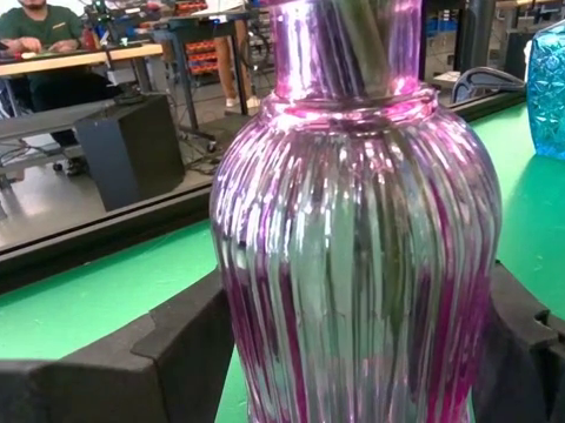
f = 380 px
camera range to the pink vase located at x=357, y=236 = 6.5 cm
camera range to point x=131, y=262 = 24.2 cm
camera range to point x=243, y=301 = 7.9 cm
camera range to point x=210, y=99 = 416.2 cm
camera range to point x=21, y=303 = 21.8 cm
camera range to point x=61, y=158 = 260.9 cm
